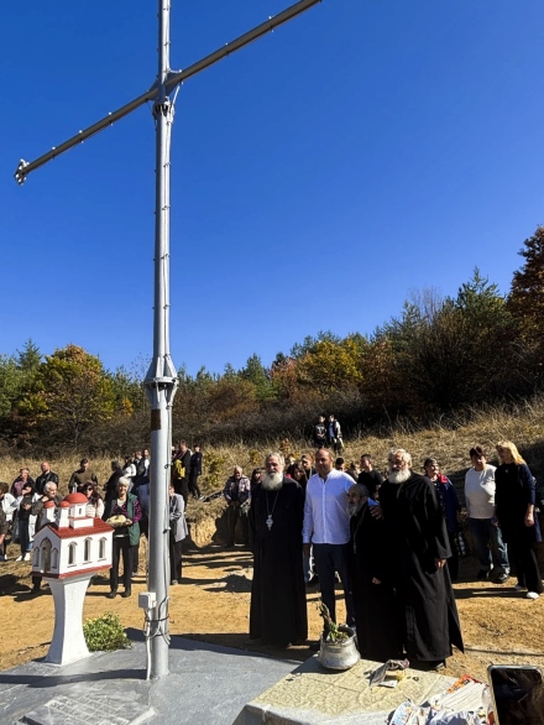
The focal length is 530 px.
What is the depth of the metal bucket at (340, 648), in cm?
361.3
